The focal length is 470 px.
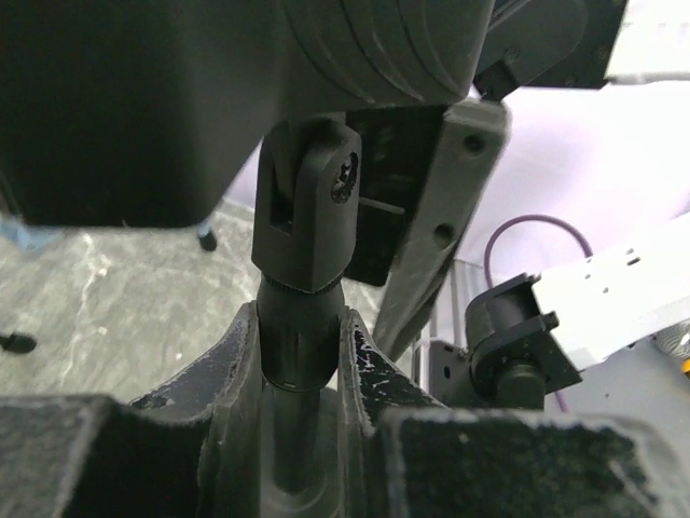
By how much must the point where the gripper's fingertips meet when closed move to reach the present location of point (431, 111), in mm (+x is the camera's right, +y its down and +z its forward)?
(42, -70, 15)

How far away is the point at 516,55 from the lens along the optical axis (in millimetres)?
216

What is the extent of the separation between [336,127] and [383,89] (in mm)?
17

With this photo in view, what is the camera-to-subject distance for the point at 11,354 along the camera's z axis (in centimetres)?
34.0

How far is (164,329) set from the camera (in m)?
0.409

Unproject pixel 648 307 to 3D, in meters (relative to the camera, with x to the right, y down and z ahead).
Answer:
(0.197, 0.031, 0.308)

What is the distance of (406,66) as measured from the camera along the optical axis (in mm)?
87

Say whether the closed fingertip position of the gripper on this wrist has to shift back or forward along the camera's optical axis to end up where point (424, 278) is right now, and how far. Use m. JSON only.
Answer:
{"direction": "forward", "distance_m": 0.025}

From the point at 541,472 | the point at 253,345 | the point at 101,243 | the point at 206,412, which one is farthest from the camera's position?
the point at 101,243

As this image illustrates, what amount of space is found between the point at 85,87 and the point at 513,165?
603 millimetres

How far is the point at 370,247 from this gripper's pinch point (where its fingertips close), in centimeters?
6.5

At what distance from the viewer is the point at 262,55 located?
72 mm

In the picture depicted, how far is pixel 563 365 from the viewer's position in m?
0.334

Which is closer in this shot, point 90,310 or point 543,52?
point 543,52

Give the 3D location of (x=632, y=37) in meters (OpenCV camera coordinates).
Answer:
(0.133, -0.103, 0.220)

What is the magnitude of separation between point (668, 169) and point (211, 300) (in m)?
0.557

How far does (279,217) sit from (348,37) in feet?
0.136

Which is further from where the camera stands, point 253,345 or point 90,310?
point 90,310

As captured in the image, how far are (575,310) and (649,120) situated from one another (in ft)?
1.157

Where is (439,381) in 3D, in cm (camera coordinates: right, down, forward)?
(9.2, 12.0, 45.9)

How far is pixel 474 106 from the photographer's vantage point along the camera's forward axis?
16.1 cm

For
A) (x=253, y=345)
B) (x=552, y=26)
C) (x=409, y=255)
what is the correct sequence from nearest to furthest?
(x=253, y=345), (x=409, y=255), (x=552, y=26)

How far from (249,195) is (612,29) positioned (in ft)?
1.644

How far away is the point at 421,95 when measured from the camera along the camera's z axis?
91 millimetres

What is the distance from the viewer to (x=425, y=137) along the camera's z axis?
169mm

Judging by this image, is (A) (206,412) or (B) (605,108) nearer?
(A) (206,412)

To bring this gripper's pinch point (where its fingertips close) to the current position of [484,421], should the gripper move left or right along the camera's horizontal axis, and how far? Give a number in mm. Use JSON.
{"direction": "right", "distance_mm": 22}
